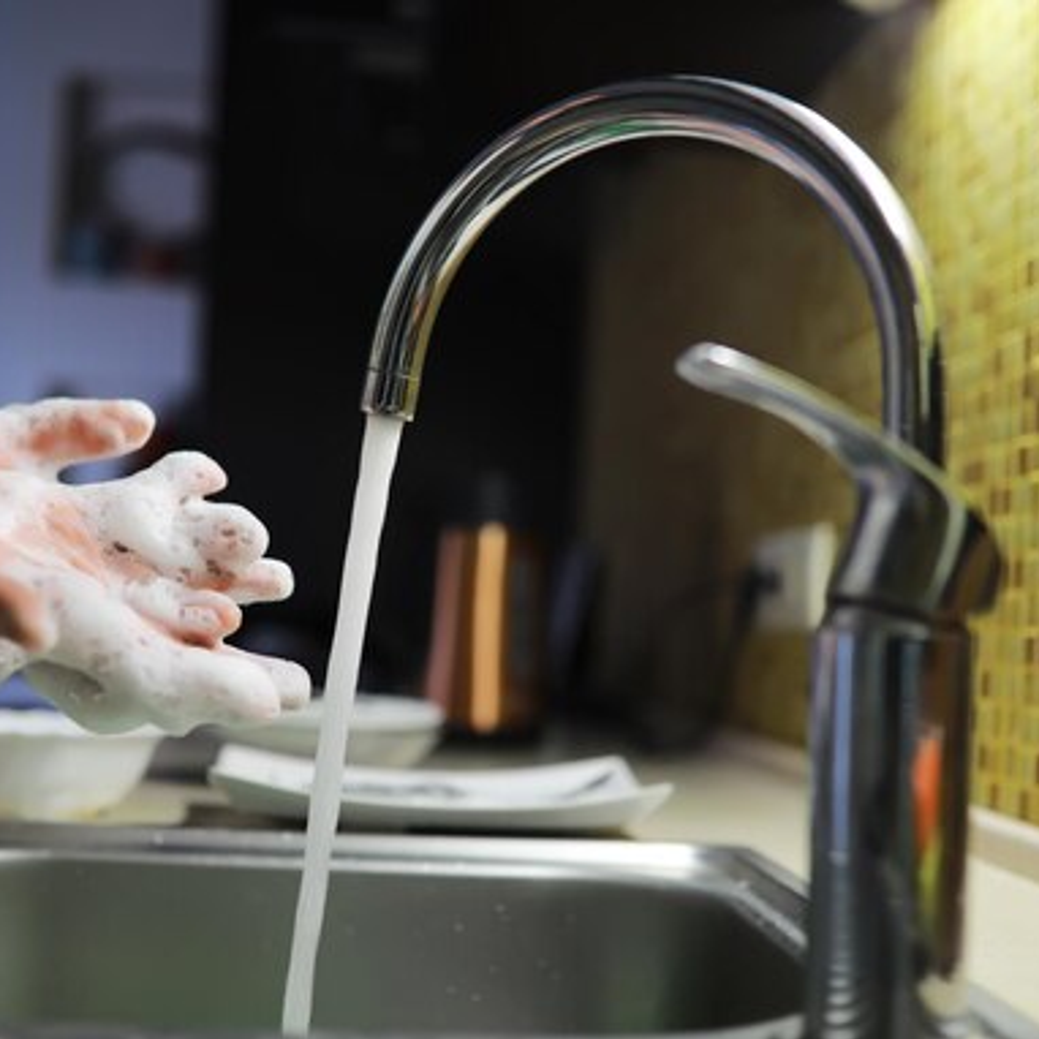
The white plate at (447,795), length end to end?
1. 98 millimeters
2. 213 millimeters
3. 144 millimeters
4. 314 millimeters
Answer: 2
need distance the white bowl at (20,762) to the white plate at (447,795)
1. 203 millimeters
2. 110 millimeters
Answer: 1
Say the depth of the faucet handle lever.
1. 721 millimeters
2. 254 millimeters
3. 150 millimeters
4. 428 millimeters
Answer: 1
